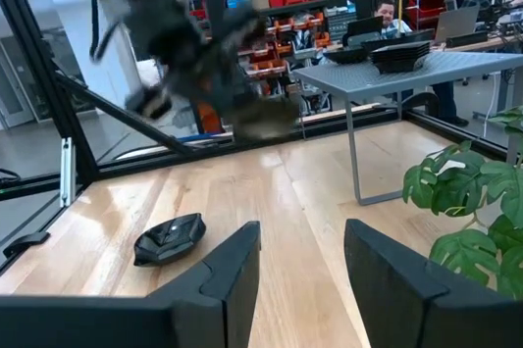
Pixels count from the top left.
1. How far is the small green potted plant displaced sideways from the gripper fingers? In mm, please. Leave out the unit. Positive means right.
172
